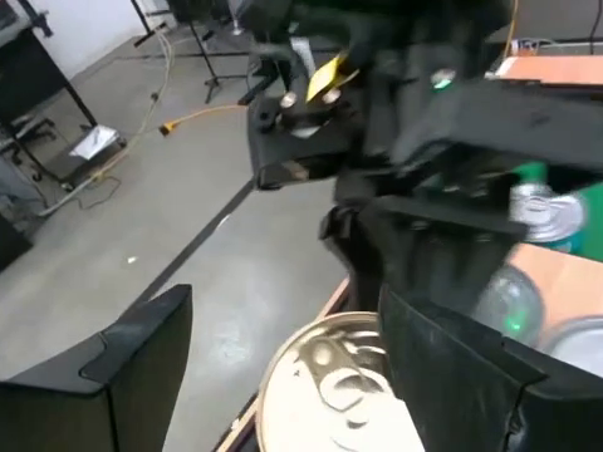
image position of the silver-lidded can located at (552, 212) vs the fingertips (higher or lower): higher
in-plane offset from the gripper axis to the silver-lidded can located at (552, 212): 27.4 centimeters to the right and 6.1 centimeters down
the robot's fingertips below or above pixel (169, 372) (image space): above
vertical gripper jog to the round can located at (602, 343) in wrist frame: 8.3 centimeters down
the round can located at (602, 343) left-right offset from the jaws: 18.7 centimeters to the right
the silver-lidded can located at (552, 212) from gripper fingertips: 39.0 centimeters
